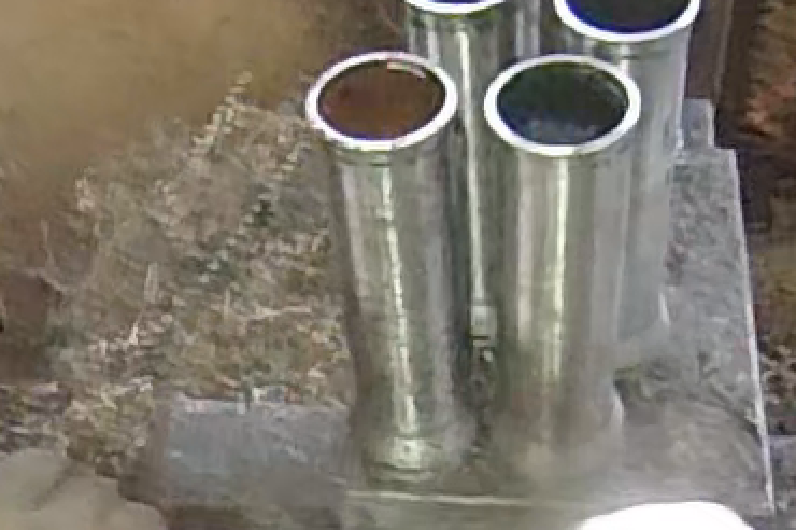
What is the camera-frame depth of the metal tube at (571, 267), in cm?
49.4
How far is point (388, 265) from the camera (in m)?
0.478
